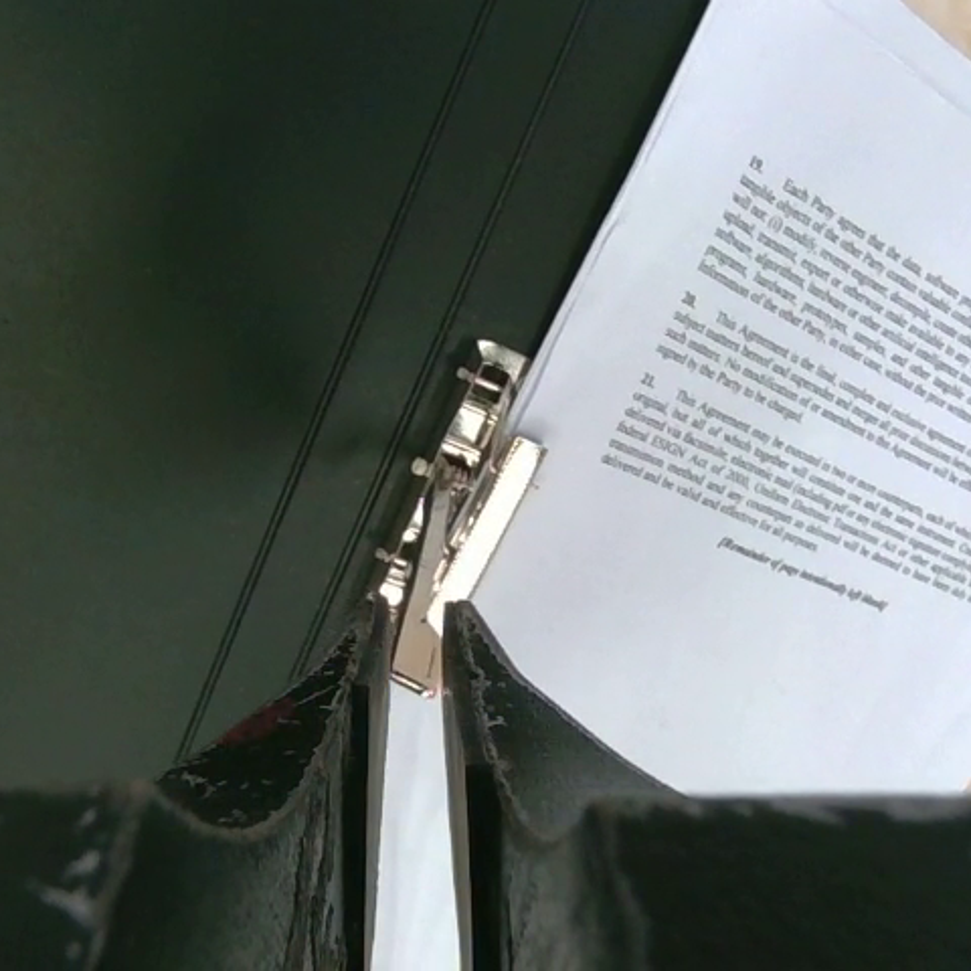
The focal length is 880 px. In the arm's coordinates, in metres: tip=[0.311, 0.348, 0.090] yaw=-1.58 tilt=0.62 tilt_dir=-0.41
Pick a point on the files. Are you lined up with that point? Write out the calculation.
Files: pixel (834, 466)
Where the gripper would land if lowered vertically: (345, 498)
Error right in the picture ≈ 0.137 m
Error up in the picture ≈ -0.001 m
Picture right, in the arm's axes = (cos(yaw), sin(yaw)) = (cos(-1.58), sin(-1.58)) = (-0.009, -1.000)
Picture up, in the arm's axes = (-sin(yaw), cos(yaw)) = (1.000, -0.009)
Move = error right × picture right + error up × picture up = 0.137 × (-0.009, -1.000) + (-0.001) × (1.000, -0.009) = (-0.002, -0.137) m
New position = tip + move = (0.311, 0.348) + (-0.002, -0.137) = (0.309, 0.211) m
Length of the move = √((-0.002)² + (-0.137)²) = 0.137 m
Lined up (within 0.02 m)? 0.137 ≥ 0.02, so no
